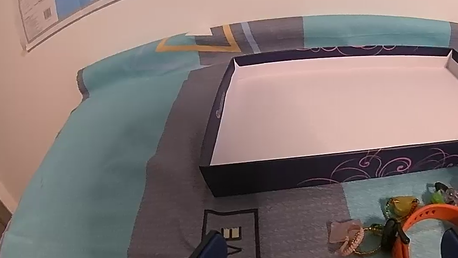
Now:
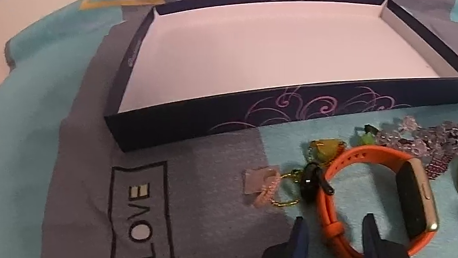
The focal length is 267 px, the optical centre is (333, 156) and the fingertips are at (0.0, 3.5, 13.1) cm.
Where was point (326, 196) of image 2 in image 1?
[403, 245]
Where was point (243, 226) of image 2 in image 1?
out of view
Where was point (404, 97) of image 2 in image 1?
out of view
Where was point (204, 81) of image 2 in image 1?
[291, 138]
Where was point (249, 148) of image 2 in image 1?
[334, 202]
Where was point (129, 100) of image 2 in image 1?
[220, 150]
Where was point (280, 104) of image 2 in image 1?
[362, 165]
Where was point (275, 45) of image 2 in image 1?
[352, 102]
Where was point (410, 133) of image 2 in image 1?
out of view
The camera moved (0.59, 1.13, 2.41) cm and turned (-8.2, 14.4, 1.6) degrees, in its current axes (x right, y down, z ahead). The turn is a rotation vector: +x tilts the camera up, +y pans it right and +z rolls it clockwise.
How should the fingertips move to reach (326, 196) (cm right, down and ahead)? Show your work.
In image 1: (403, 245)
Lens distortion: small
Without the rotation = (403, 245) rotated by (8.2, -14.4, -1.6) degrees = (335, 201)
Shift in x = 335 − 326 = 9 px, too small to triangulate
Depth ≈ 12.9 cm
Right of the camera = (x − centre x) × depth ÷ focal length = (326 − 333) × 12.9 ÷ 267 = -0.3 cm
Down from the camera = (y − centre y) × depth ÷ focal length = (196 − 156) × 12.9 ÷ 267 = 1.9 cm
From the fingertips = (right, down, depth) − fingertips = (-0.3, 1.9, 12.9) − (0.0, 3.5, 13.1) = (-0.3, -1.6, -0.2) cm
Would the fingertips close on that exact spot? maybe
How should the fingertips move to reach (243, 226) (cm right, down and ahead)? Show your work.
In image 1: out of view, so can't triangulate
Depth ≈ 12.8 cm
Right of the camera ≈ -4.6 cm
Down from the camera ≈ 3.6 cm
From the fingertips = (right, down, depth) − fingertips = (-4.6, 3.6, 12.8) − (0.0, 3.5, 13.1) = (-4.6, 0.1, -0.3) cm
Would the fingertips close on that exact spot? maybe
